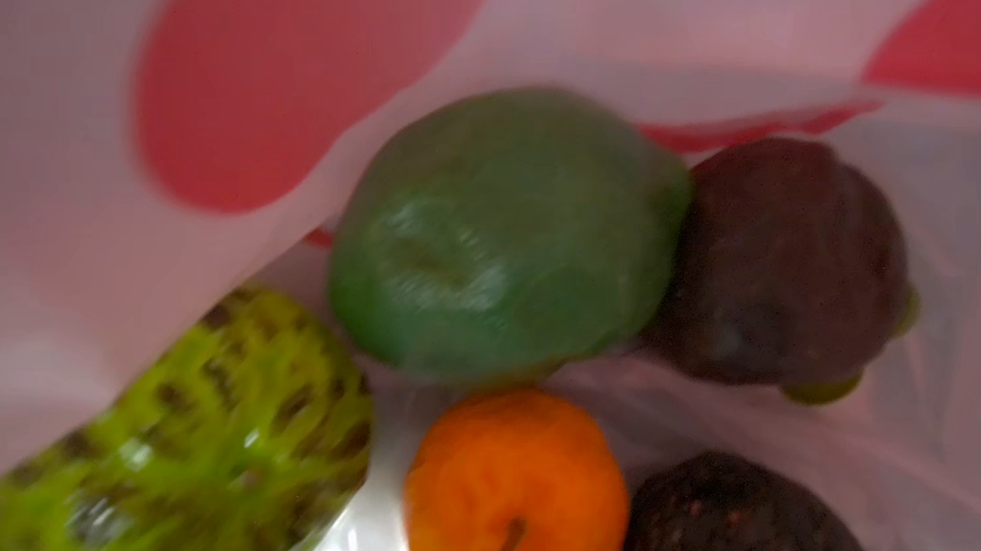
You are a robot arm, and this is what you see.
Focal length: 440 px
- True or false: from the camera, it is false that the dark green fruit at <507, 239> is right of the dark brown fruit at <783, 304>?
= true
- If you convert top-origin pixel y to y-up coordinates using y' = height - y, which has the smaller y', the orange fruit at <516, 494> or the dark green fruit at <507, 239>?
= the orange fruit
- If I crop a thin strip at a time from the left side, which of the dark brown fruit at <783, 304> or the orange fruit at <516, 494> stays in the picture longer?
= the dark brown fruit
